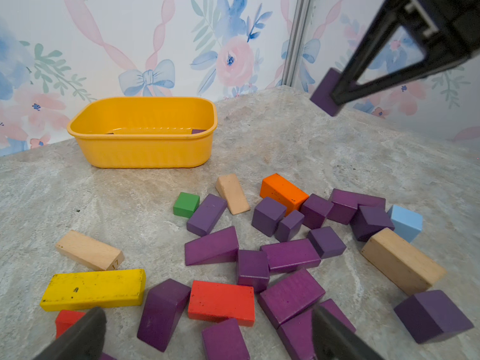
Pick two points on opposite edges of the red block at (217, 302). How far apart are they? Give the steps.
Actual size ≈ 5.9 cm
Endpoints: (190, 300), (254, 307)
Apparent size = √((254 − 190)² + (307 − 300)²) = 64 px
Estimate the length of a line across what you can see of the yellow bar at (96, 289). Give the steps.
Actual size ≈ 9.3 cm
Endpoints: (44, 293), (144, 287)
Apparent size = √((144 − 44)² + (293 − 287)²) = 100 px
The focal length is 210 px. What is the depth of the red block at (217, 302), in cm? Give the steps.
Distance from the camera = focal length × actual size ÷ apparent size = 210 × 5.9 ÷ 64 = 19.4 cm
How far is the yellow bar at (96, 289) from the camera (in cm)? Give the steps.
Distance from the camera = focal length × actual size ÷ apparent size = 210 × 9.3 ÷ 100 = 19.5 cm
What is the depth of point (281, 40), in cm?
68.3
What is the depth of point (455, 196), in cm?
32.5
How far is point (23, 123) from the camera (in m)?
0.422
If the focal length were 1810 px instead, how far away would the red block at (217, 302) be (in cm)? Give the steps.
Distance from the camera = focal length × actual size ÷ apparent size = 1810 × 5.9 ÷ 64 = 166.9 cm
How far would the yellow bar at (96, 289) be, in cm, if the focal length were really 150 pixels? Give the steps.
Distance from the camera = focal length × actual size ÷ apparent size = 150 × 9.3 ÷ 100 = 13.9 cm
